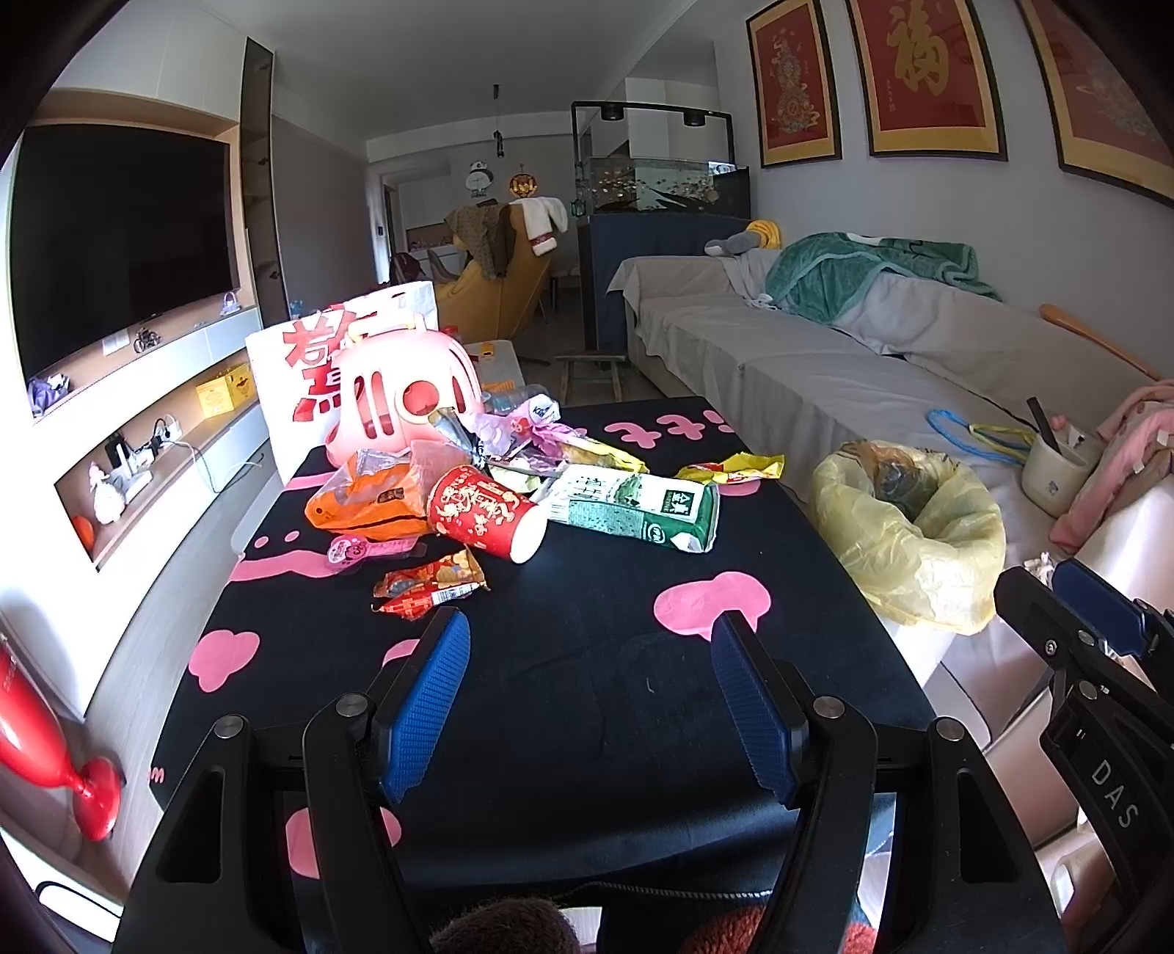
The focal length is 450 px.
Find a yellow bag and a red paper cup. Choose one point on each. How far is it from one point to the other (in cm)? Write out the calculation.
Yellow bag: pixel (910, 533), depth: about 32.7 cm
Red paper cup: pixel (486, 512), depth: about 35.3 cm
Gap across the image: about 36.7 cm
Depth gap = 35.3 - 32.7 = 2.6 cm
Straight-line distance = sqrt(gap across the image^2 + depth gap^2) = sqrt(36.7^2 + 2.6^2) = 36.8 cm
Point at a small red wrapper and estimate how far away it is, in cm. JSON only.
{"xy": [430, 584], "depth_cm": 32.1}
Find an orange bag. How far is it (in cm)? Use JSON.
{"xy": [367, 503], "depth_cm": 38.1}
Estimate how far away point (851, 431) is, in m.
0.772
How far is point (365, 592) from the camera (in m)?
0.350
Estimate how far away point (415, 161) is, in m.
4.426
